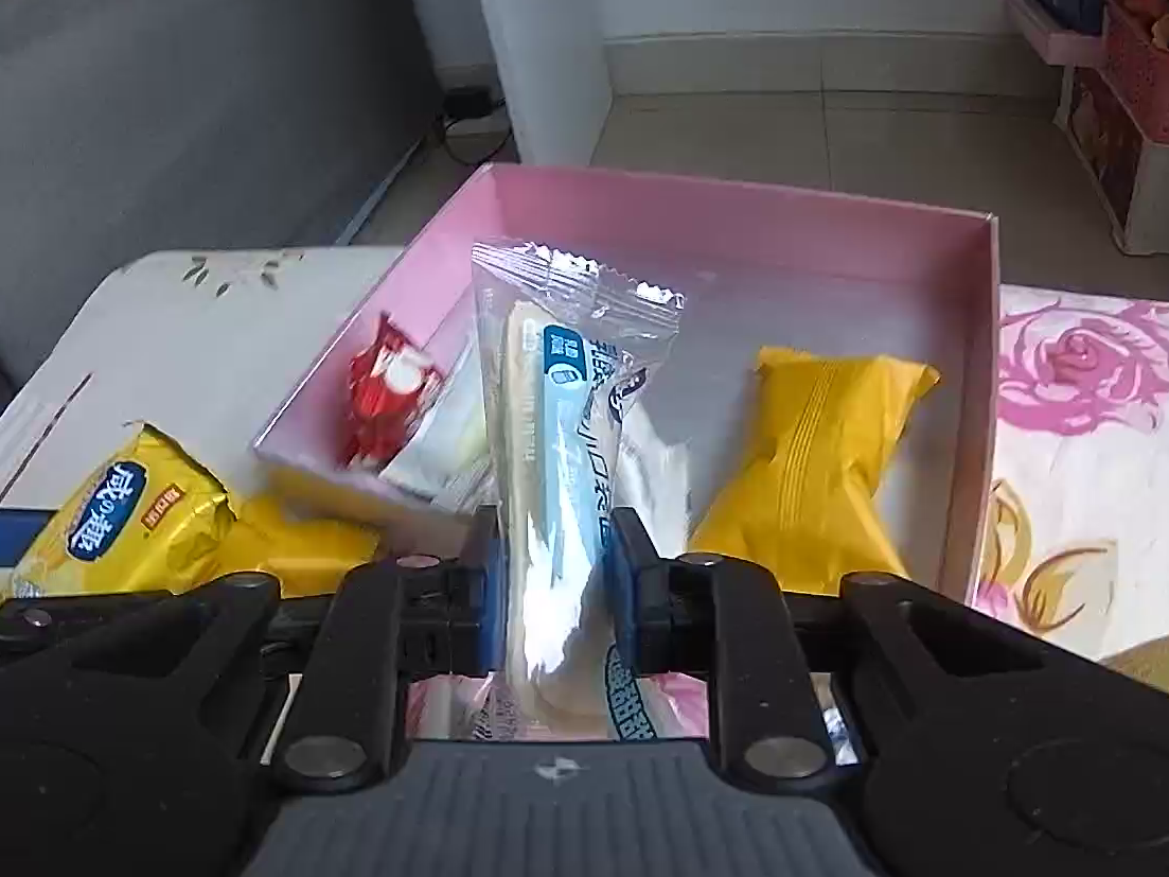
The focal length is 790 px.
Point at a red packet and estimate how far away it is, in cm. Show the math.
Pixel: (387, 400)
Opposite edges: (347, 379), (416, 421)
Apparent size = sqrt((416 - 347)**2 + (421 - 379)**2) = 81 px
Real size ~ 2.9 cm
Distance from the camera = focal length * real size / apparent size = 790 * 2.9 / 81 = 28.3 cm
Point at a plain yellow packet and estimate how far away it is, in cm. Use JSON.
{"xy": [811, 469], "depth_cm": 22.0}
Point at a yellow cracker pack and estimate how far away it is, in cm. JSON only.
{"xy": [131, 523], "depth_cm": 18.1}
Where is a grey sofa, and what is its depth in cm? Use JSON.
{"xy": [131, 98], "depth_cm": 58.9}
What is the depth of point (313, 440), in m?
0.303
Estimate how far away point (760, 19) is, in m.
1.060
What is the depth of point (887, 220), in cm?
31.7
